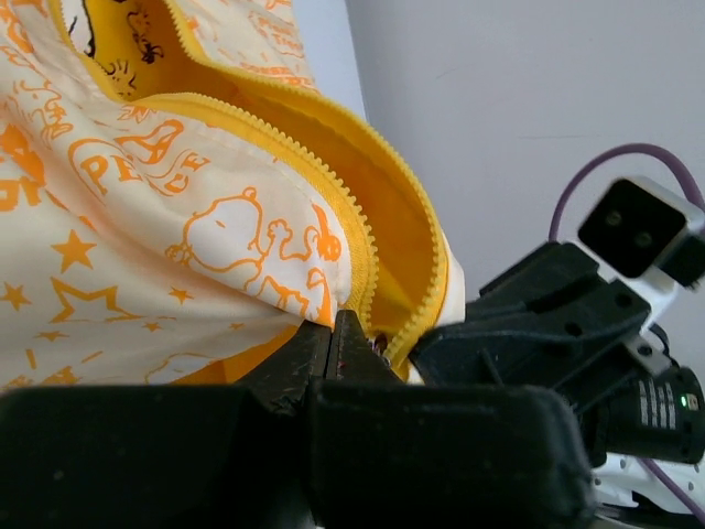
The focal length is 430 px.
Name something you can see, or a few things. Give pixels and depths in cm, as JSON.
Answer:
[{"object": "yellow zipper teeth", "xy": [369, 239], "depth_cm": 14.0}]

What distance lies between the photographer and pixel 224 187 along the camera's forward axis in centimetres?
12.8

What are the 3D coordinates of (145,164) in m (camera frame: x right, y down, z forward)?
(-0.064, -0.032, 0.134)

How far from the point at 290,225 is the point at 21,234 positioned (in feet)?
0.24

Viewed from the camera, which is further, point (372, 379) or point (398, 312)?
point (398, 312)

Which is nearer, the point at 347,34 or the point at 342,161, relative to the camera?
the point at 342,161

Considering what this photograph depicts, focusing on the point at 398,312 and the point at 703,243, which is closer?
the point at 398,312

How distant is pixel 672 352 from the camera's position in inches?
22.89

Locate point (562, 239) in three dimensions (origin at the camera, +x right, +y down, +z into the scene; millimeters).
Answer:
(305, -42, 626)

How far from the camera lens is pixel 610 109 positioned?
56.7 cm

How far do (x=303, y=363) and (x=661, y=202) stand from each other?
21.0 cm

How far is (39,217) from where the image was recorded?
0.396ft

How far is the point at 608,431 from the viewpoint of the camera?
9.69 inches

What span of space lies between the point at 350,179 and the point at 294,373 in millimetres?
84

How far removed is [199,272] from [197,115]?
58 mm

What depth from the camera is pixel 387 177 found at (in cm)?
15.1

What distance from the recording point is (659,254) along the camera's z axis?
0.712ft

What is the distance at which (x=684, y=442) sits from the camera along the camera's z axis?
0.23m
